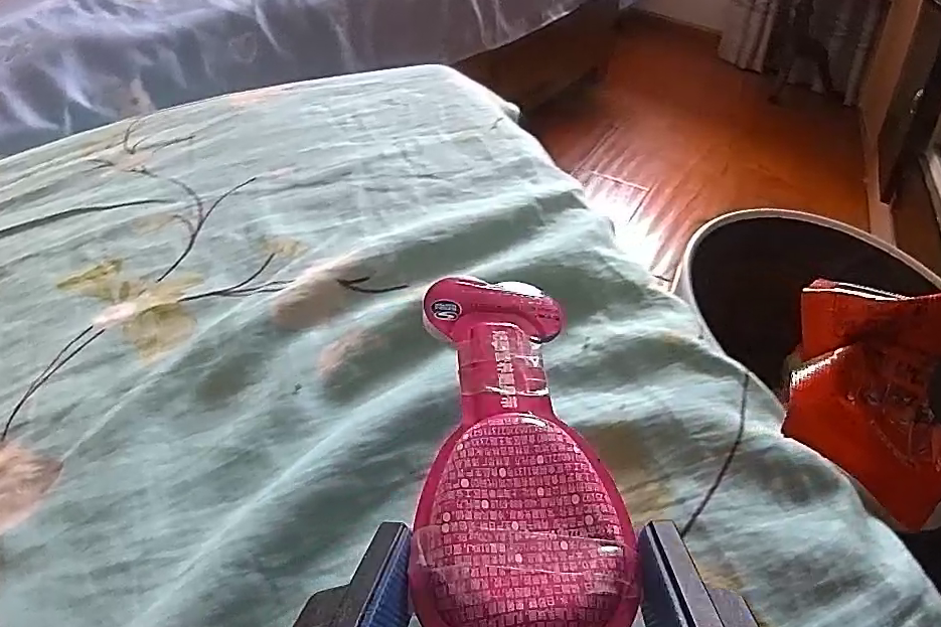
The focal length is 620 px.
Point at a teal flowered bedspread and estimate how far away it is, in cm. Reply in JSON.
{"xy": [135, 387], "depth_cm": 18.6}
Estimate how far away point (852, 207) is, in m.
1.385
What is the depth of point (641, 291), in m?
0.233
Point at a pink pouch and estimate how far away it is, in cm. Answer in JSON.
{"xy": [526, 592], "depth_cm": 10.3}
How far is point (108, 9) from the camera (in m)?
0.421
